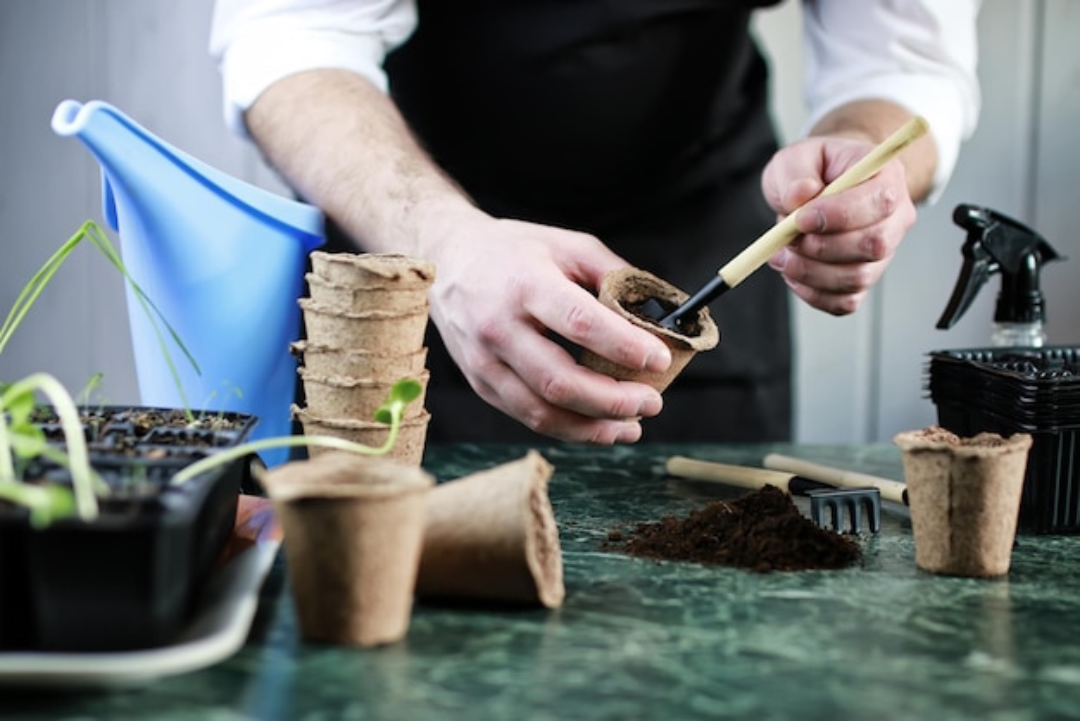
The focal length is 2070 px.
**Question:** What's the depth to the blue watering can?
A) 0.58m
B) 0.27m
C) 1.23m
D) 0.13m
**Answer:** C)

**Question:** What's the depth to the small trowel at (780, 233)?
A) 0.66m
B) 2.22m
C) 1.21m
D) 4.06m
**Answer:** C)

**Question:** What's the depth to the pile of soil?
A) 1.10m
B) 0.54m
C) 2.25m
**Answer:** A)

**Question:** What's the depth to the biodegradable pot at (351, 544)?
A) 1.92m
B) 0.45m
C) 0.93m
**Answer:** C)

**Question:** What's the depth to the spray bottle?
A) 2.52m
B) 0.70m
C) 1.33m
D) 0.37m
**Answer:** C)

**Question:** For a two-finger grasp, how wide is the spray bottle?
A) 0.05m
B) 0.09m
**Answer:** B)

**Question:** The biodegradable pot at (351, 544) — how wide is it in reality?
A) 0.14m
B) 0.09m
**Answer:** B)

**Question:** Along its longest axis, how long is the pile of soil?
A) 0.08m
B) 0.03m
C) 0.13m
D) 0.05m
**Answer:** C)

